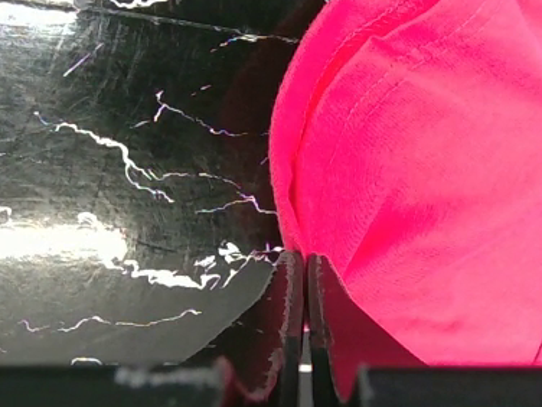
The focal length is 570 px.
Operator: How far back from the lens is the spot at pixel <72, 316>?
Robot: 202 mm
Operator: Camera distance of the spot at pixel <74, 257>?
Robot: 193 mm
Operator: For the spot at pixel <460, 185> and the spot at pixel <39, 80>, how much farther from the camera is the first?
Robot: 32 mm
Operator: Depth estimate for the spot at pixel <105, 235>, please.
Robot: 193 mm
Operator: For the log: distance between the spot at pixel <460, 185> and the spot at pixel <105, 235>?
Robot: 125 mm
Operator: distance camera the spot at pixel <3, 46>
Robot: 164 mm
